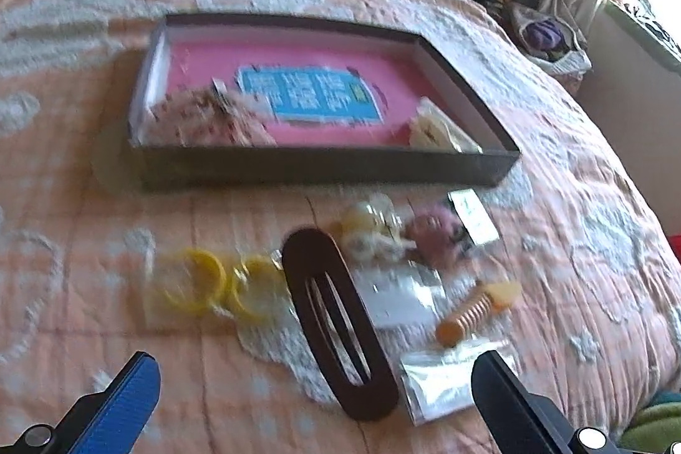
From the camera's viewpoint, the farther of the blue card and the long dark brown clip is the blue card.
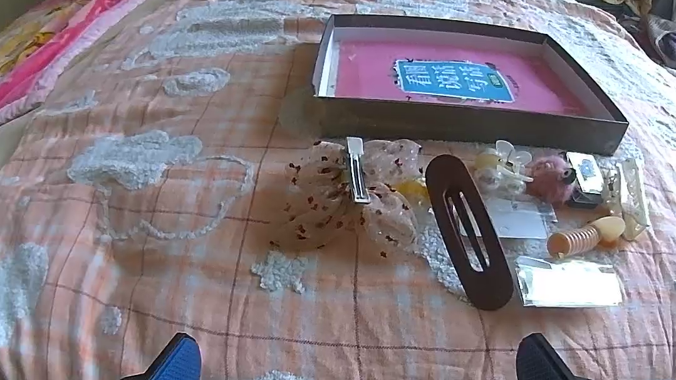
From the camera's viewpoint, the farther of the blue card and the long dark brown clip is the blue card.
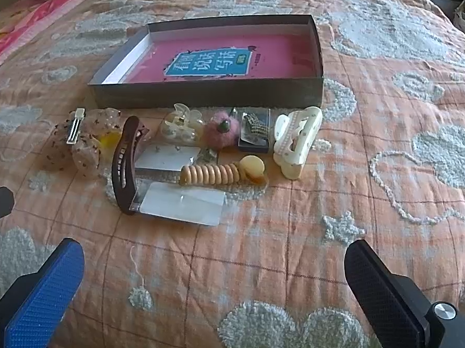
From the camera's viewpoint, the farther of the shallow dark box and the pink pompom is the shallow dark box.
